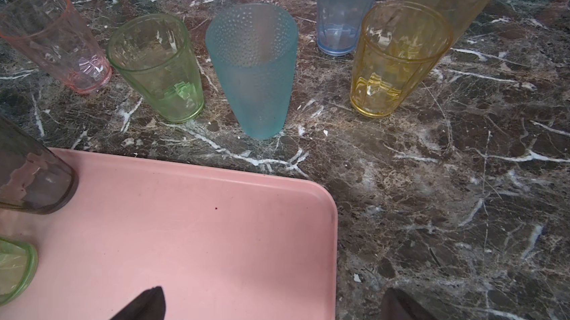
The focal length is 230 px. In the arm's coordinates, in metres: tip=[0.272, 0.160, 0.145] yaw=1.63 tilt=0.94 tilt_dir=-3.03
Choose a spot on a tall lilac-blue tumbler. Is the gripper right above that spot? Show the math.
Tall lilac-blue tumbler: pixel (345, 9)
Spot straight below the gripper: (280, 299)
Gap right in the image ~ 0.092 m
Gap up in the image ~ 0.296 m
Image right, in the arm's axes = (cos(yaw), sin(yaw)) = (cos(1.63), sin(1.63)) = (-0.059, 0.998)
Image up, in the arm's axes = (-sin(yaw), cos(yaw)) = (-0.998, -0.059)
Move = gap right * image right + gap up * image up = 0.092 * (-0.059, 0.998) + 0.296 * (-0.998, -0.059) = (-0.301, 0.074) m
Goal = tip + move = (0.272, 0.160) + (-0.301, 0.074) = (-0.029, 0.234) m
Distance to move = sqrt((-0.301)**2 + 0.074**2) = 0.310 m
Lined up (within 0.02 m)? 0.310 >= 0.02, so no
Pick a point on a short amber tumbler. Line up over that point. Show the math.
Short amber tumbler: pixel (399, 58)
Spot straight below the gripper: (280, 299)
Gap right in the image ~ 0.117 m
Gap up in the image ~ 0.181 m
Image right, in the arm's axes = (cos(yaw), sin(yaw)) = (cos(1.63), sin(1.63)) = (-0.059, 0.998)
Image up, in the arm's axes = (-sin(yaw), cos(yaw)) = (-0.998, -0.059)
Move = gap right * image right + gap up * image up = 0.117 * (-0.059, 0.998) + 0.181 * (-0.998, -0.059) = (-0.188, 0.106) m
Goal = tip + move = (0.272, 0.160) + (-0.188, 0.106) = (0.084, 0.266) m
Distance to move = sqrt((-0.188)**2 + 0.106**2) = 0.216 m
Lined up to begin with (within 0.02 m)? 0.216 >= 0.02, so no
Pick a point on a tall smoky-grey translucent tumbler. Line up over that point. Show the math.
Tall smoky-grey translucent tumbler: pixel (3, 159)
Spot straight below the gripper: (280, 299)
Gap right in the image ~ -0.229 m
Gap up in the image ~ 0.102 m
Image right, in the arm's axes = (cos(yaw), sin(yaw)) = (cos(1.63), sin(1.63)) = (-0.059, 0.998)
Image up, in the arm's axes = (-sin(yaw), cos(yaw)) = (-0.998, -0.059)
Move = gap right * image right + gap up * image up = -0.229 * (-0.059, 0.998) + 0.102 * (-0.998, -0.059) = (-0.088, -0.235) m
Goal = tip + move = (0.272, 0.160) + (-0.088, -0.235) = (0.184, -0.075) m
Distance to move = sqrt((-0.088)**2 + (-0.235)**2) = 0.251 m
Lined up to begin with (within 0.02 m)? 0.251 >= 0.02, so no
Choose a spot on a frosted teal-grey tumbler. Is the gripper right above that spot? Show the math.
Frosted teal-grey tumbler: pixel (253, 72)
Spot straight below the gripper: (280, 299)
Gap right in the image ~ -0.013 m
Gap up in the image ~ 0.154 m
Image right, in the arm's axes = (cos(yaw), sin(yaw)) = (cos(1.63), sin(1.63)) = (-0.059, 0.998)
Image up, in the arm's axes = (-sin(yaw), cos(yaw)) = (-0.998, -0.059)
Move = gap right * image right + gap up * image up = -0.013 * (-0.059, 0.998) + 0.154 * (-0.998, -0.059) = (-0.153, -0.022) m
Goal = tip + move = (0.272, 0.160) + (-0.153, -0.022) = (0.119, 0.138) m
Distance to move = sqrt((-0.153)**2 + (-0.022)**2) = 0.155 m
Lined up (within 0.02 m)? 0.155 >= 0.02, so no
